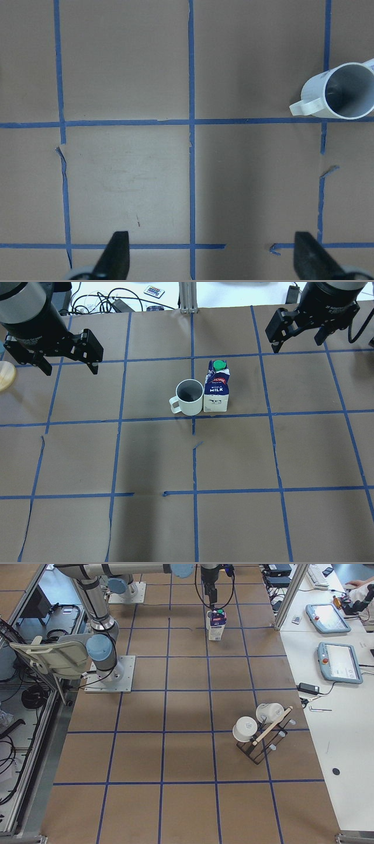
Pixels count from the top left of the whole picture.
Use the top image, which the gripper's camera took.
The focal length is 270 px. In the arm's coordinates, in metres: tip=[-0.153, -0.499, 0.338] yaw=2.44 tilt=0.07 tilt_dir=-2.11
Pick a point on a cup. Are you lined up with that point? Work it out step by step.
Cup: pixel (342, 92)
Where the gripper would land: (199, 163)
Offset right in the picture ≈ 0.257 m
Offset up in the picture ≈ 0.125 m
Picture right, in the arm's axes = (cos(yaw), sin(yaw)) = (cos(2.44), sin(2.44)) = (-0.764, 0.645)
Picture up, in the arm's axes = (-sin(yaw), cos(yaw)) = (-0.645, -0.764)
Move = offset right * picture right + offset up * picture up = 0.257 * (-0.764, 0.645) + 0.125 * (-0.645, -0.764) = (-0.277, 0.070) m
Goal = tip + move = (-0.153, -0.499) + (-0.277, 0.070) = (-0.430, -0.429) m
Distance to move = sqrt((-0.277)^2 + 0.070^2) = 0.286 m
Lined up (within 0.02 m)? 0.286 >= 0.02, so no
